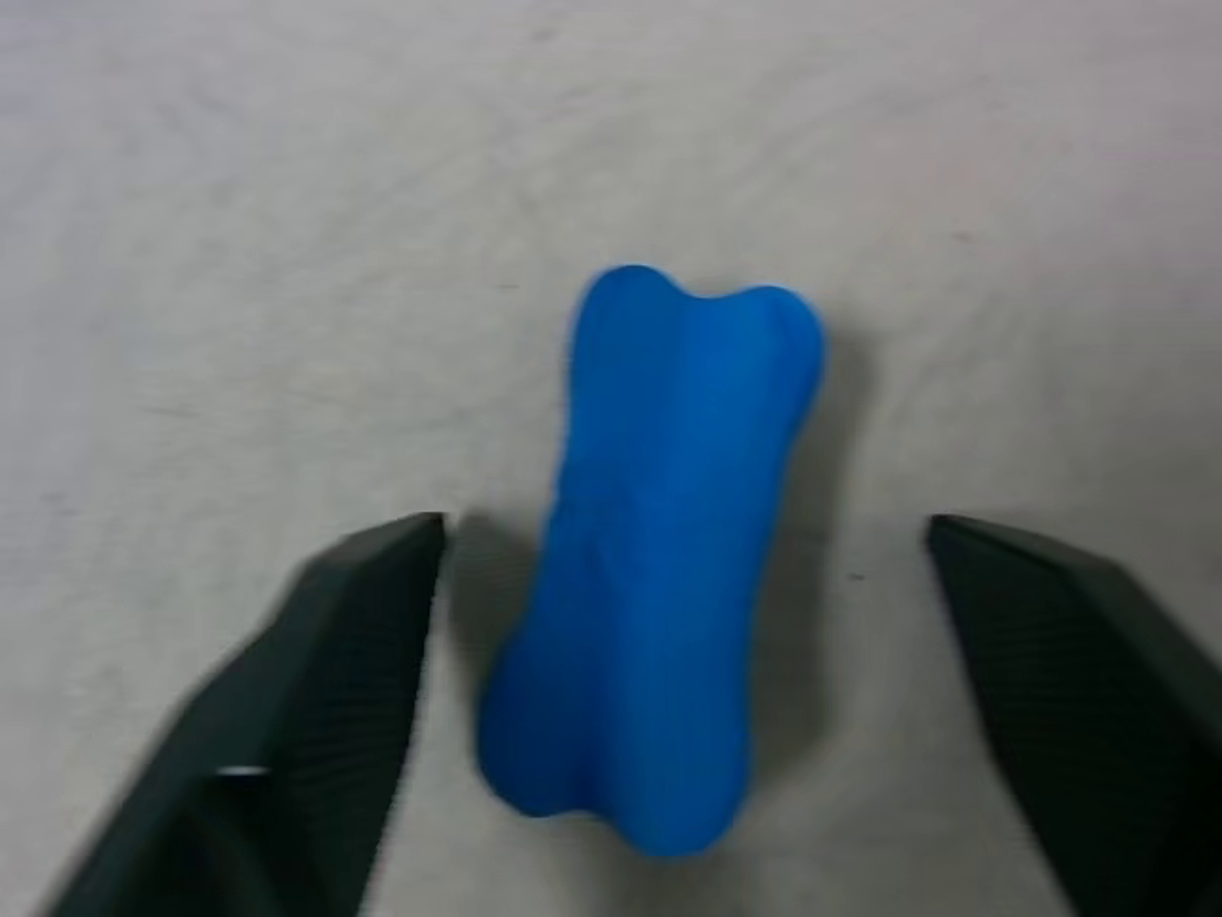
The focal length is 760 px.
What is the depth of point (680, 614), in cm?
8.6
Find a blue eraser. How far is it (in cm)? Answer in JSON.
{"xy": [613, 707], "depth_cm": 8.5}
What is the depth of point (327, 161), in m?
0.127
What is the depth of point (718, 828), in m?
0.082
